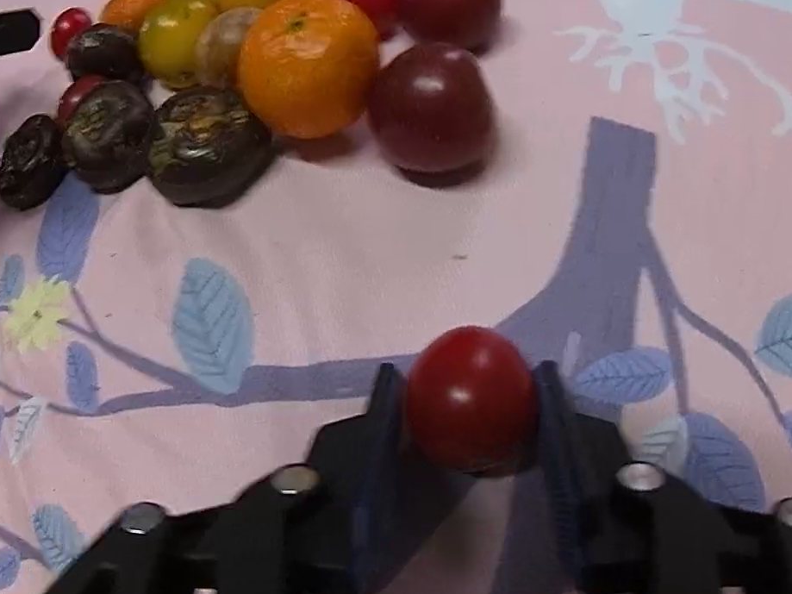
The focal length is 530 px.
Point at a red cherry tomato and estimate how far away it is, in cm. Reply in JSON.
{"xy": [471, 395], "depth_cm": 10.3}
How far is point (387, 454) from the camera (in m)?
0.093
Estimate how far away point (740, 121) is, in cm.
17.2
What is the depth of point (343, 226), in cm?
15.8
